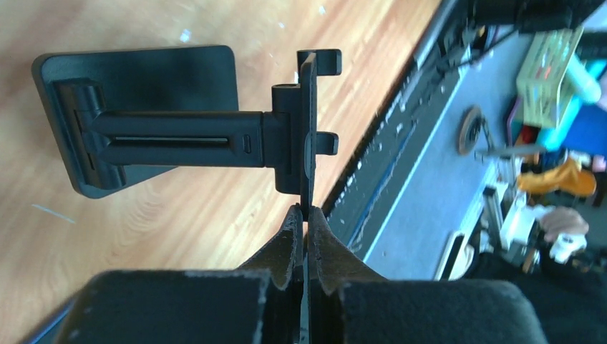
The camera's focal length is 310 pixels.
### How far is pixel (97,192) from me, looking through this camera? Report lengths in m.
0.158 m.

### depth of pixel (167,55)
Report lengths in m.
0.181 m.

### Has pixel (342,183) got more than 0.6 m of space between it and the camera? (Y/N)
N.

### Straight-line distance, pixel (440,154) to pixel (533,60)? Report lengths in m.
0.382 m.

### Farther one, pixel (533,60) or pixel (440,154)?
Pixel (533,60).

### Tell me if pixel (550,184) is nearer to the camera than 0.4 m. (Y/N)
N.

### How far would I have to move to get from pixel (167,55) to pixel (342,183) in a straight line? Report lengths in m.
0.240 m.

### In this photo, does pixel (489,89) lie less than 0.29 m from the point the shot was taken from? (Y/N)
N.

